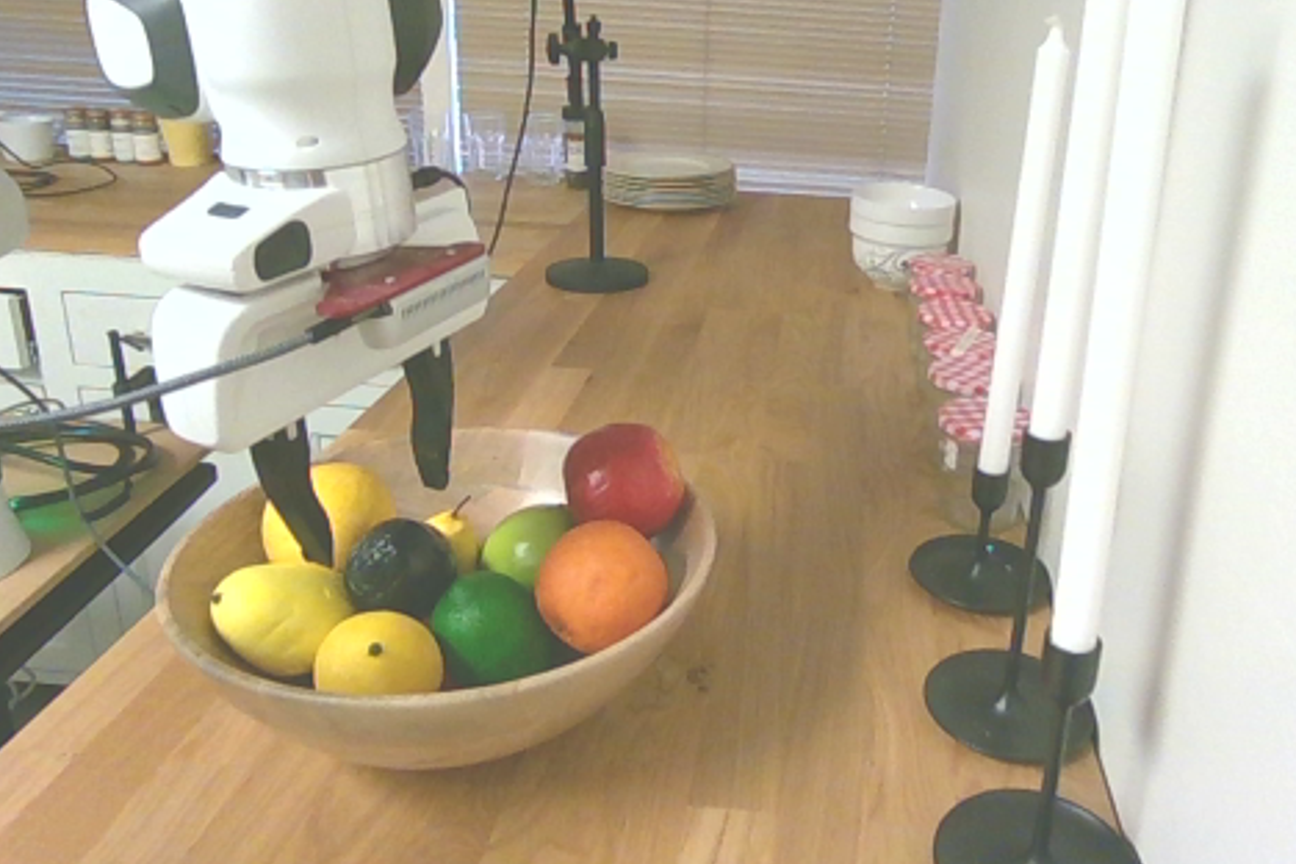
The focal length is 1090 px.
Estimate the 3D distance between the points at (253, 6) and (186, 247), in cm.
11.2
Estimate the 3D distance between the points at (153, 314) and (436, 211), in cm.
15.8
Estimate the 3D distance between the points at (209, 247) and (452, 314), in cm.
16.6
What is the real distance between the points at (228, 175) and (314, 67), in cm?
7.5
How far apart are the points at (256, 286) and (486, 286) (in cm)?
16.9
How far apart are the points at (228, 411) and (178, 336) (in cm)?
4.1
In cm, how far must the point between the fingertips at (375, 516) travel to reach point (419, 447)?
4.8
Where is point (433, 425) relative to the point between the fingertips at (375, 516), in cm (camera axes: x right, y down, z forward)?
3.0, -5.2, 1.4
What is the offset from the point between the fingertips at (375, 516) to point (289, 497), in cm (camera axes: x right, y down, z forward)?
-2.3, -2.2, -6.3
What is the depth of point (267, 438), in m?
0.54
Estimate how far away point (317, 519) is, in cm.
57.9
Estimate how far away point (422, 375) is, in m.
0.63
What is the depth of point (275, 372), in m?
0.53
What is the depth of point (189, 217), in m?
0.51
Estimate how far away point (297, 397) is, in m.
0.54
